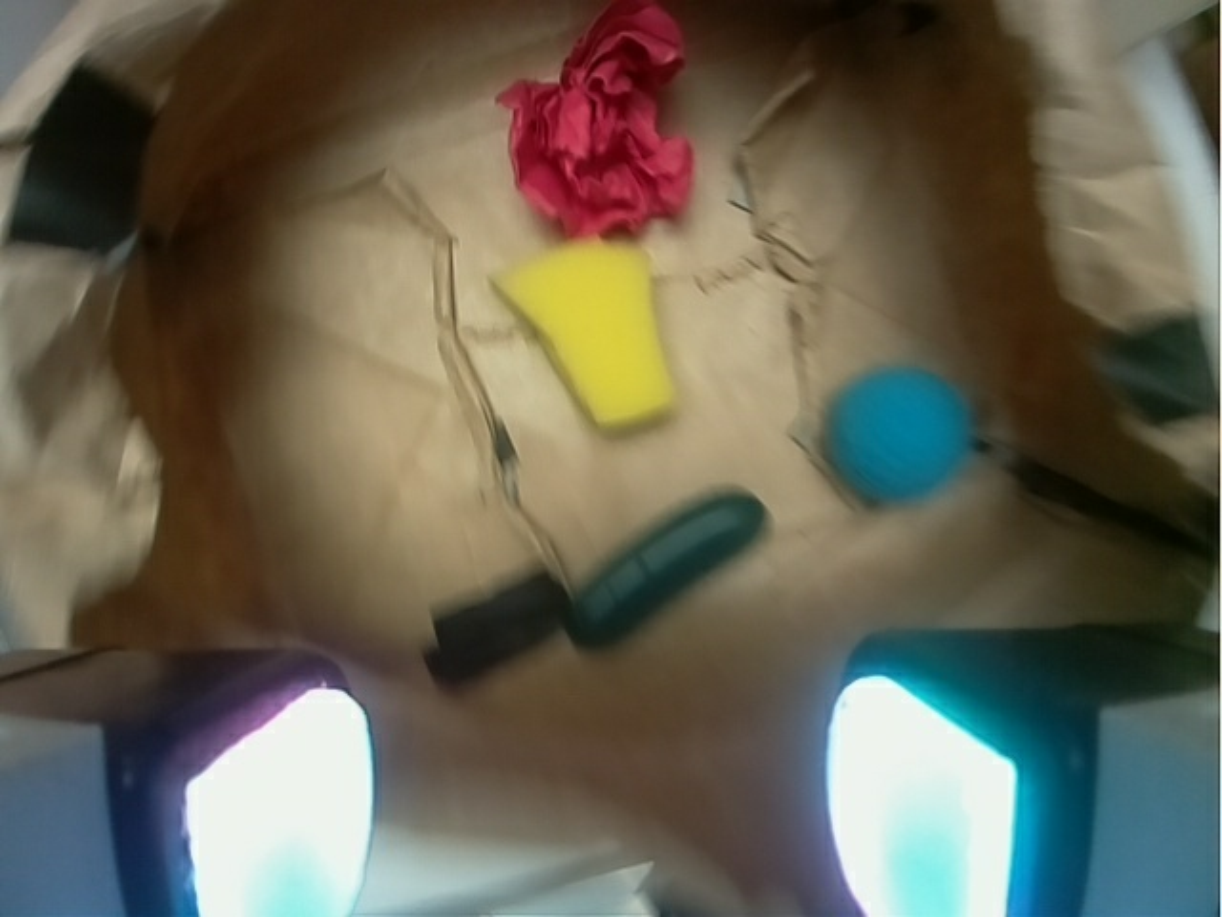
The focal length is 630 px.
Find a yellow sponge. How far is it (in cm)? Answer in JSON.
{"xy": [594, 335], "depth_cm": 18.4}
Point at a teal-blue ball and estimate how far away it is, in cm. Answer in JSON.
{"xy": [898, 434], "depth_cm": 17.5}
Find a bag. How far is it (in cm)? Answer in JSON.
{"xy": [289, 438], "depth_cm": 21.3}
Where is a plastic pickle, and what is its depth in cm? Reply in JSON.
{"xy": [665, 566], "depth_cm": 20.5}
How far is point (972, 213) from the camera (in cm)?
19.2
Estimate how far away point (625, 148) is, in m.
0.181
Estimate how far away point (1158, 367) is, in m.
0.105
